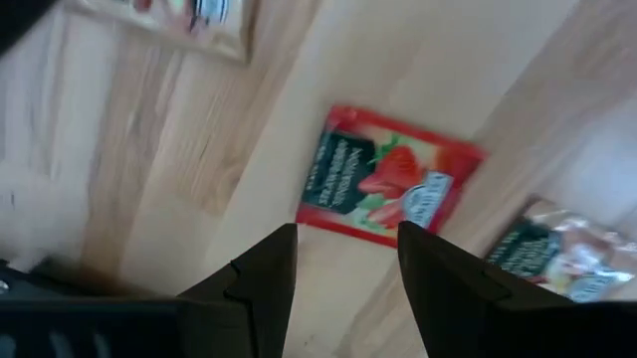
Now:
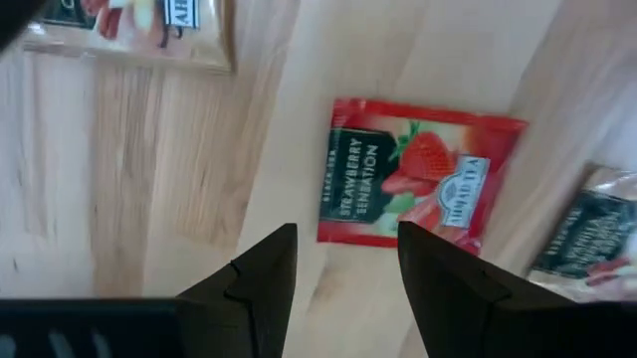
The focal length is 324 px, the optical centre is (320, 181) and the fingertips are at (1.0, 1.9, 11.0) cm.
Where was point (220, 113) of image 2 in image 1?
[229, 97]
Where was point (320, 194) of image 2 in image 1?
[304, 182]
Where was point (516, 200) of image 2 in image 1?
[467, 216]
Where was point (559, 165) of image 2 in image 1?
[508, 193]
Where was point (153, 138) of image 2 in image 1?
[165, 107]
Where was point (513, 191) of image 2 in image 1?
[466, 208]
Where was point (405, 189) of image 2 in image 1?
[378, 190]
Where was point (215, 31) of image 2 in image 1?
[238, 25]
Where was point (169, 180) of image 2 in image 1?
[173, 146]
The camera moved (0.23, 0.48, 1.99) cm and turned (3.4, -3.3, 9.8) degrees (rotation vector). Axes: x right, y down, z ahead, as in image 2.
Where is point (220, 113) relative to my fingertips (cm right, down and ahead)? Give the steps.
Same point in image 1: (229, 97)
Lens distortion: small
Corrected for the turn = (229, 97) rotated by (-3.4, 3.3, -9.8) degrees = (239, 133)
Shift in y = 133 - 113 = 20 px
Pixels from centre = 133 - 181 = -48 px
Depth = (focal length · move down - pixels from centre · move ahead) / shift = (324 · 0.48 - (-48) · 1.99) / 20 = (155.52 - (-95.52)) / 20 = 251.04 / 20 = 12.6 cm
Right of the camera = (x - centre x) · depth / focal length = (220 - 320) · 12.6 / 324 = -3.9 cm
Down from the camera = (y - centre y) · depth / focal length = (113 - 181) · 12.6 / 324 = -2.6 cm
From the fingertips = (right, down, depth) - fingertips = (-3.9, -2.6, 12.6) - (1.0, 1.9, 11.0) = (-4.9, -4.5, 1.6) cm
Between the fingers? no
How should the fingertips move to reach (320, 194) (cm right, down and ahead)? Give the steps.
Same point in image 1: (304, 182)
Lens distortion: small
Corrected for the turn = (304, 182) rotated by (-3.4, 3.3, -9.8) degrees = (325, 202)
Shift in y = 202 - 194 = 8 px, too small to triangulate
Estimated depth ≈ 14.3 cm
Right of the camera = (x - centre x) · depth / focal length = (320 - 320) · 14.3 / 324 = 0.0 cm
Down from the camera = (y - centre y) · depth / focal length = (194 - 181) · 14.3 / 324 = 0.6 cm
From the fingertips = (right, down, depth) - fingertips = (0.0, 0.6, 14.3) - (1.0, 1.9, 11.0) = (-1.0, -1.3, 3.3) cm
Between the fingers? no
